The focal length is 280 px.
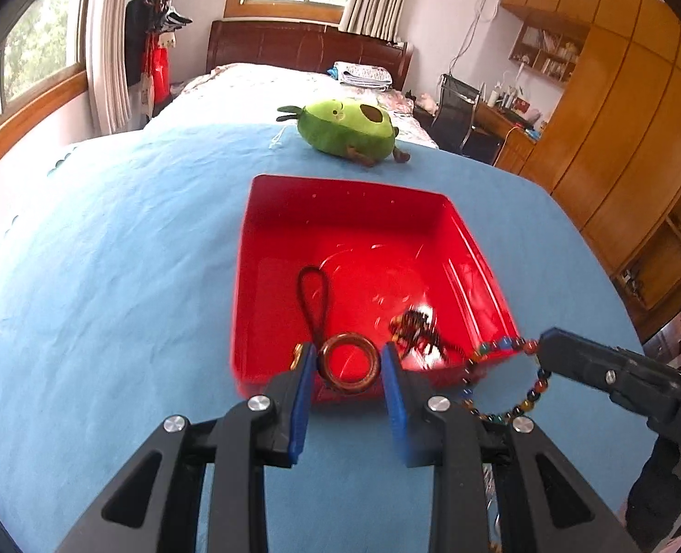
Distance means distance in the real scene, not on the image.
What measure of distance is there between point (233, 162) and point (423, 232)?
1.058 feet

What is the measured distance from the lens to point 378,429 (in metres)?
0.215

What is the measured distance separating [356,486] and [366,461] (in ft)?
0.079

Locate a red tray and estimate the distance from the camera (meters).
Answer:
[343, 202], 0.337 meters

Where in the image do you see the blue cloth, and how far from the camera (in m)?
[117,280], 0.243 m

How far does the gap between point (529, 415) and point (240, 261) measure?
0.342 meters

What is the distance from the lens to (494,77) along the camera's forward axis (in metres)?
2.094

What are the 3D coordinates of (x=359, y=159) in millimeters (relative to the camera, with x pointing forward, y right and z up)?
(460, 31, 202)

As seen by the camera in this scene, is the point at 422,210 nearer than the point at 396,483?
No

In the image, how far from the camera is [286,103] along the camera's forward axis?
1.468 m

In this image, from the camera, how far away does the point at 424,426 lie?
71mm

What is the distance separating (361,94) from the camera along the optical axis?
181.9 cm

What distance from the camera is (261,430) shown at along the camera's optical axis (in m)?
0.070

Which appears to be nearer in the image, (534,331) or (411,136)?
(534,331)

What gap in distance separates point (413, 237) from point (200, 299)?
28.2cm

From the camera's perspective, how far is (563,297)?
0.386 meters

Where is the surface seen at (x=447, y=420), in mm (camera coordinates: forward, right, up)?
(67, 30, -40)

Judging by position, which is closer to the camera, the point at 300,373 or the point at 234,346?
the point at 300,373

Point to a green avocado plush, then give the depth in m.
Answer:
(348, 128), 0.428 m

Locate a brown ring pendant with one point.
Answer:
(350, 365)

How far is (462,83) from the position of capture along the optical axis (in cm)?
159.9
